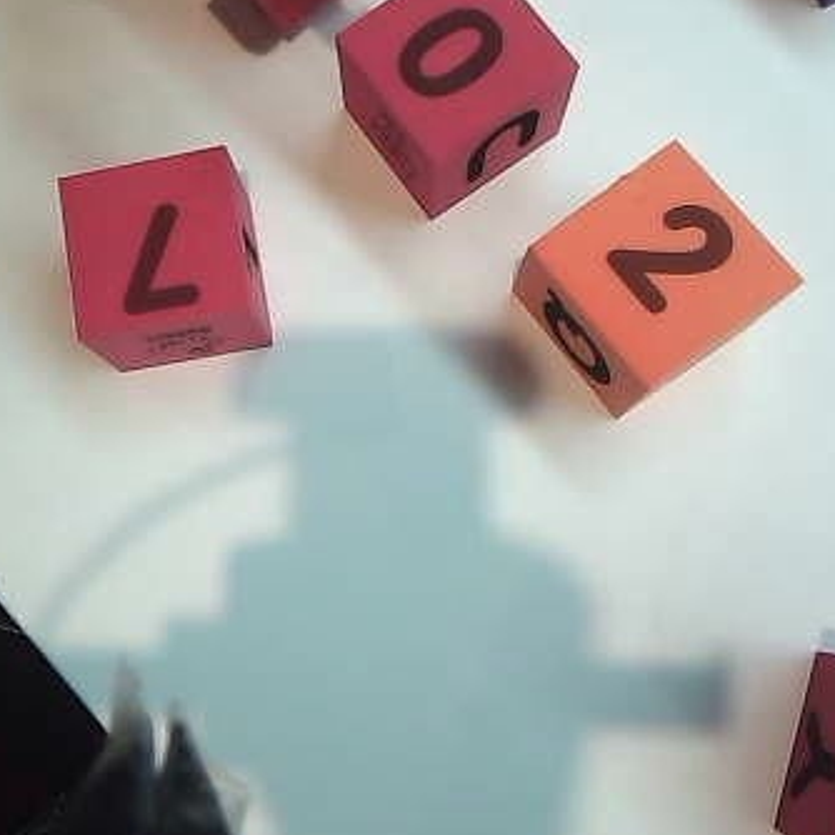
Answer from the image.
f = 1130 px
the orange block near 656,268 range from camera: 30.4 cm
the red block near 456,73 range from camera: 32.4 cm
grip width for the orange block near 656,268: 6.2 cm
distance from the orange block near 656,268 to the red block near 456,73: 7.8 cm
